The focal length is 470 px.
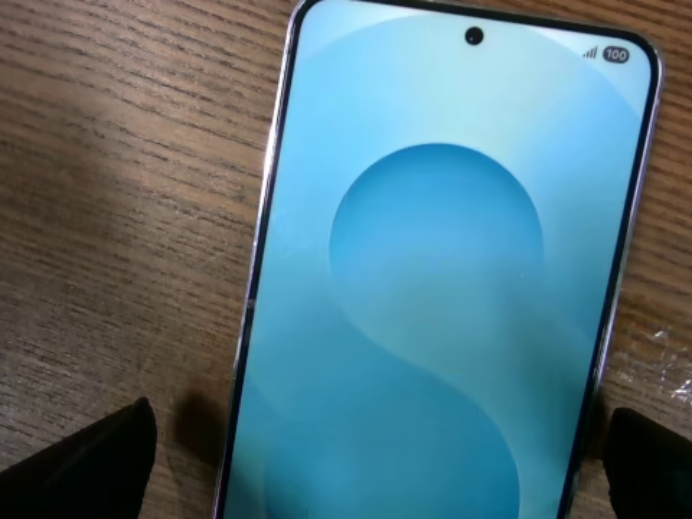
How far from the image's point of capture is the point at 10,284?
11.0 cm

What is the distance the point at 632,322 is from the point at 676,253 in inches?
0.67

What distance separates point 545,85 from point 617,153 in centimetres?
1.9

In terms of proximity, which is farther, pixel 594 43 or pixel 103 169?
pixel 103 169

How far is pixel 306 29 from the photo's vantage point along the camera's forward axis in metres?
0.094

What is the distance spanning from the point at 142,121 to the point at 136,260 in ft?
0.099

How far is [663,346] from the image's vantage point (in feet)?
0.303

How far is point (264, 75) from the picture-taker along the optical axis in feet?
0.329

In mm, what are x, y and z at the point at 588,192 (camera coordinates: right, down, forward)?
(46, -13, 85)

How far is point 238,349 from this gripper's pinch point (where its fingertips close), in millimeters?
35

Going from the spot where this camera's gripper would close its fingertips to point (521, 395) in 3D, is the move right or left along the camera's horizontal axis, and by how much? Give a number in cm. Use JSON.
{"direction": "right", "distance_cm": 2.8}

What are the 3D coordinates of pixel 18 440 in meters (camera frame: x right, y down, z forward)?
(-0.074, 0.041, 0.111)

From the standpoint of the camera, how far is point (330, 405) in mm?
97

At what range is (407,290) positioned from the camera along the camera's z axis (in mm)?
93

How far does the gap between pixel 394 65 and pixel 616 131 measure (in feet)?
0.146

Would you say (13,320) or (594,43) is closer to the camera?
(594,43)

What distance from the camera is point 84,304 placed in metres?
0.108

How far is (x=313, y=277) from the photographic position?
96 mm

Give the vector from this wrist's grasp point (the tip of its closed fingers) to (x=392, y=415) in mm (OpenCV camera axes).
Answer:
(3, -3, 1)

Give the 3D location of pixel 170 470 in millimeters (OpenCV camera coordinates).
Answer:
(-39, 47, 107)

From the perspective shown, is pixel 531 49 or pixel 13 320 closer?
pixel 531 49

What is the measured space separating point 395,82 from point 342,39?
0.55 inches

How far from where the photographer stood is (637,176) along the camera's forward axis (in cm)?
8.5

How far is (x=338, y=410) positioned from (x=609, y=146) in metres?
0.075
